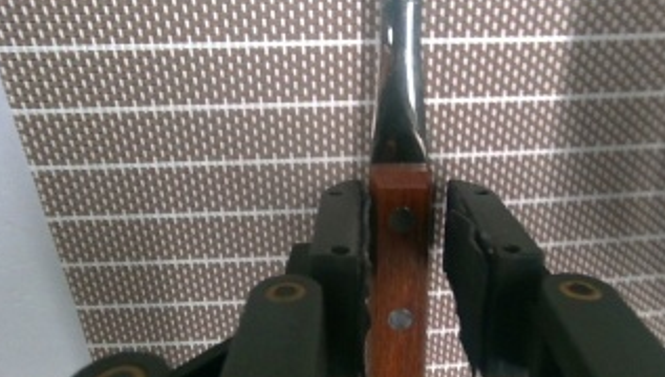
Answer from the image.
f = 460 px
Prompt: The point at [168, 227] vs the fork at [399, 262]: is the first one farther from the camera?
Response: Yes.

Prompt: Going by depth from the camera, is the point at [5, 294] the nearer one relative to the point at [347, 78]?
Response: No.

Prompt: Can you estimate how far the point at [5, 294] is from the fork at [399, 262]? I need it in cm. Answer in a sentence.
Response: The distance of the fork at [399, 262] from the point at [5, 294] is about 10.3 cm.

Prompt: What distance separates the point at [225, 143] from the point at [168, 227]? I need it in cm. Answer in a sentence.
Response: The segment joining the point at [225, 143] and the point at [168, 227] has a length of 2.7 cm.

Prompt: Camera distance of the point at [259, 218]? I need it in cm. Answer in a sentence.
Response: The range from the camera to the point at [259, 218] is 11.3 cm.

